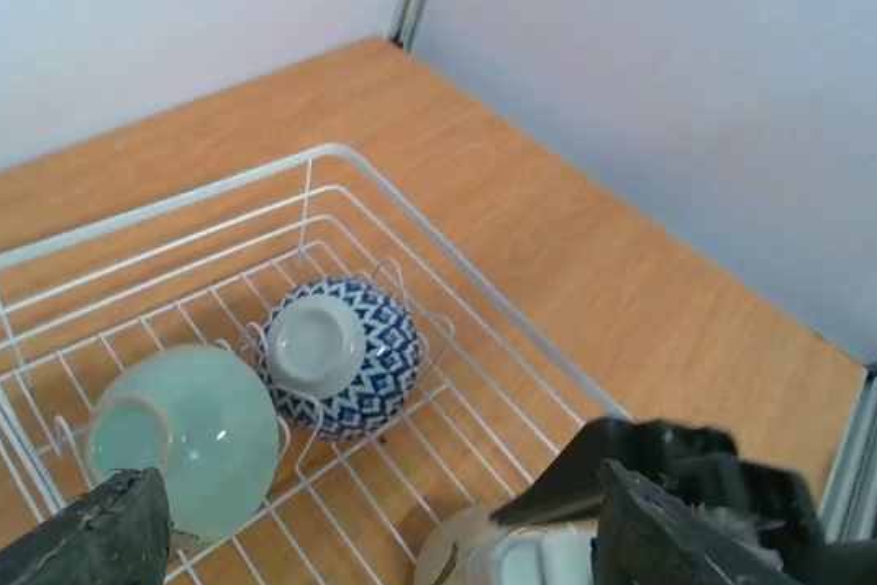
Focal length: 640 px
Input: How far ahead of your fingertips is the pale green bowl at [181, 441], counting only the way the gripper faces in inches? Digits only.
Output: 7.5
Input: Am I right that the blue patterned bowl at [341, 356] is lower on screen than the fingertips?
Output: no
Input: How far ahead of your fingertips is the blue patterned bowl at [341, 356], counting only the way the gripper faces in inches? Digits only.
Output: 10.6
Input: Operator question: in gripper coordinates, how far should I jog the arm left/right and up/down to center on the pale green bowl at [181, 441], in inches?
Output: left 4.1, down 5.9
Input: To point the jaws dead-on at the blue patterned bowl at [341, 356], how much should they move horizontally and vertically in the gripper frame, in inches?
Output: left 0.9, down 5.7
